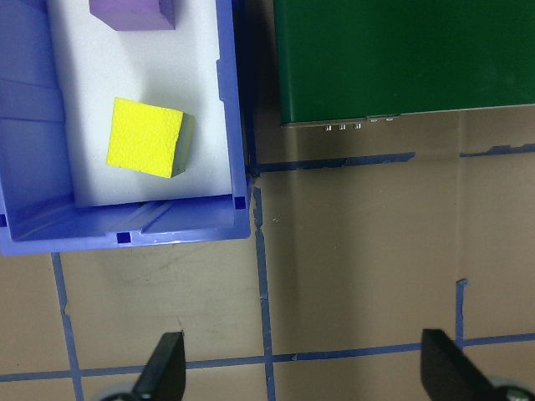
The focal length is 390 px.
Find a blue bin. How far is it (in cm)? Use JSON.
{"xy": [126, 230], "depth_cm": 30.8}
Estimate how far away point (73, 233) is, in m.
0.33
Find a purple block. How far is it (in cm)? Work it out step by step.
Location: (132, 12)
Edge pixels: (94, 15), (174, 15)
Size in pixels = 174 - 94 = 80 px
Physical size ≈ 7.1 cm
Depth = focal length * physical size / size in pixels = 390 * 7.1 / 80 = 34.6 cm
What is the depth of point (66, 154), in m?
0.40
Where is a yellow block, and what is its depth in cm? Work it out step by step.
Location: (149, 138)
Edge pixels: (111, 131), (177, 145)
Size in pixels = sqrt((177 - 111)^2 + (145 - 131)^2) = 67 px
Physical size ≈ 5.9 cm
Depth = focal length * physical size / size in pixels = 390 * 5.9 / 67 = 34.3 cm
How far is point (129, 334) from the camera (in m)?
0.48
